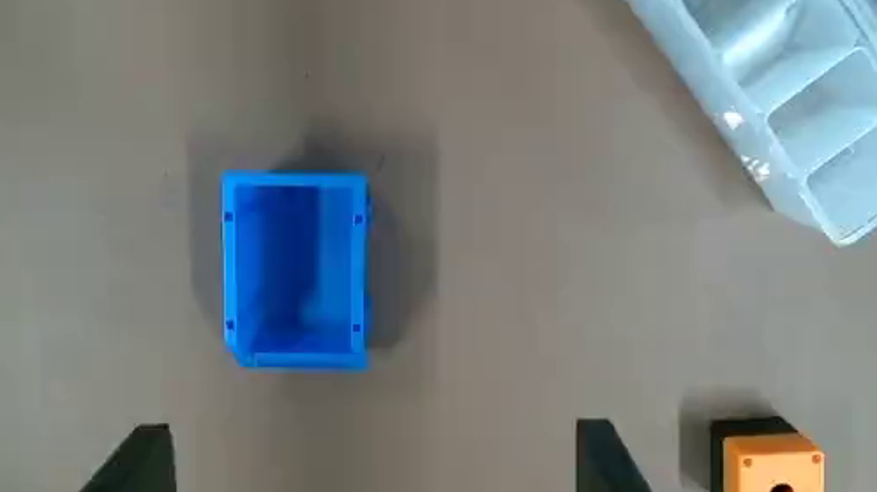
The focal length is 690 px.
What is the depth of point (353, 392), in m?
0.637
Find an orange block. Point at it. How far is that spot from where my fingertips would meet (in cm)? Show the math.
Where the fingertips would meet: pixel (381, 425), depth: about 15.6 cm
Orange block: pixel (768, 477), depth: about 57.1 cm
Ahead = object depth - fingertip depth = 57.1 - 15.6 = 41.5 cm
Right of the fingertips: about 30.3 cm
Down from the fingertips: about 19.1 cm
Distance = sqrt(ahead^2 + right^2 + down^2) = sqrt(41.5^2 + 30.3^2 + 19.1^2) = 54.8 cm
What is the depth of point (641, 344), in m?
0.624
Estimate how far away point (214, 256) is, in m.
0.623
